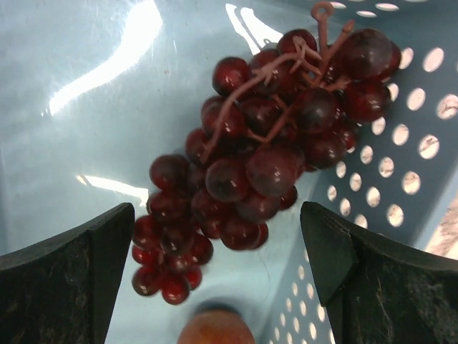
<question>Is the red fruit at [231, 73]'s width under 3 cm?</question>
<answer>yes</answer>
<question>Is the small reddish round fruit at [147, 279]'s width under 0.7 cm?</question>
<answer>no</answer>
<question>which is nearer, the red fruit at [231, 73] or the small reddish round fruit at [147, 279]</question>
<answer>the red fruit</answer>
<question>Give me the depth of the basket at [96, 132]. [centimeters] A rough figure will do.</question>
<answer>roughly 16 cm</answer>
